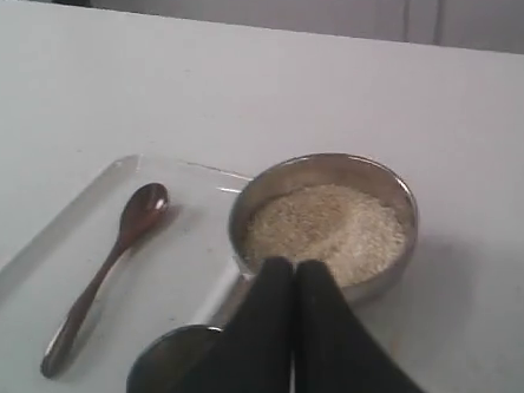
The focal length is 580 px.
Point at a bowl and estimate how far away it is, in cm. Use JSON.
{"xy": [362, 174], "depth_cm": 45.7}
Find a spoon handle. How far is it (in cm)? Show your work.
Location: (58, 348)
Edges: (44, 376), (115, 242)
Apparent size = sqrt((115 - 44)^2 + (376 - 242)^2) = 152 px
True size: about 11.8 cm
Depth = focal length * true size / apparent size = 580 * 11.8 / 152 = 45.0 cm
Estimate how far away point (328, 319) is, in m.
0.087
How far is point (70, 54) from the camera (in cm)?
80.4
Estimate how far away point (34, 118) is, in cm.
68.1
